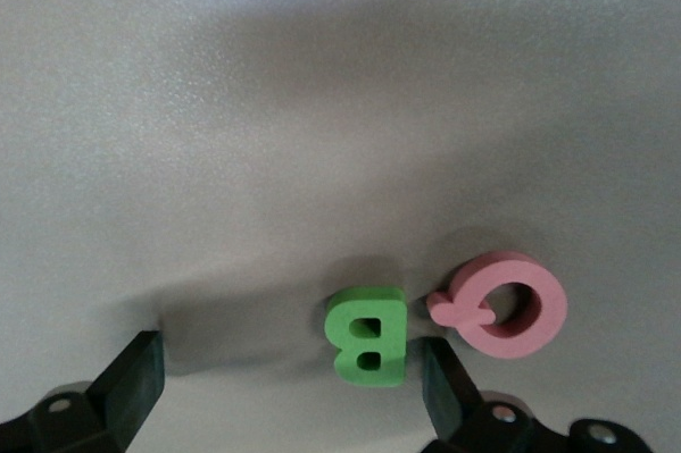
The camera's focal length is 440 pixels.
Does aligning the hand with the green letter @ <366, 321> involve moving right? yep
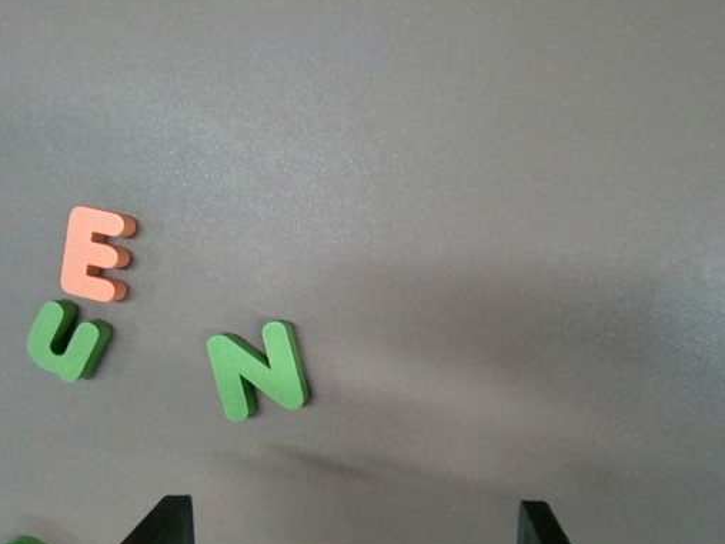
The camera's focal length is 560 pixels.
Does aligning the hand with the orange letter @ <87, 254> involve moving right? nope
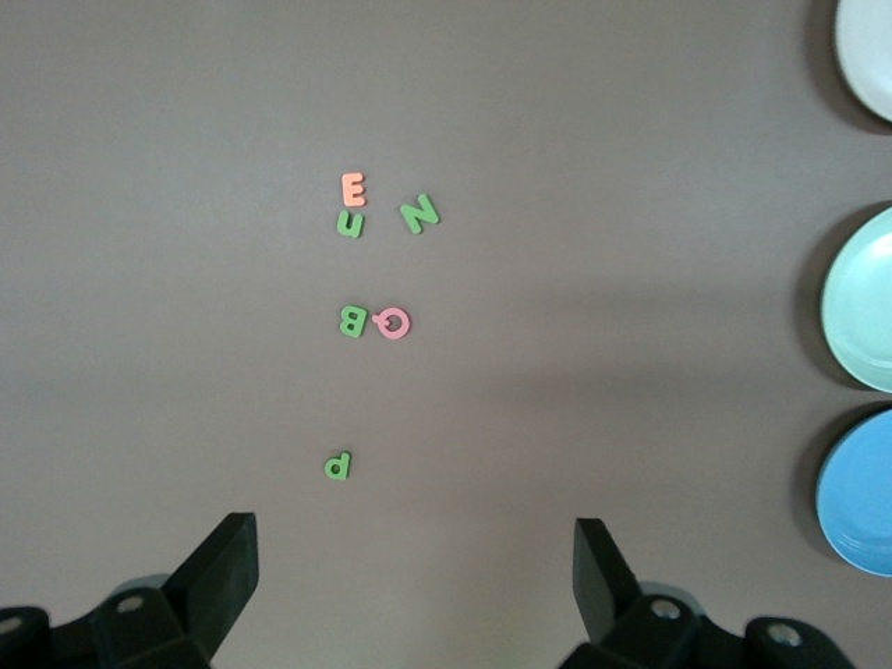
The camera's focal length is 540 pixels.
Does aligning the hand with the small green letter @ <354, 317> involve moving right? nope
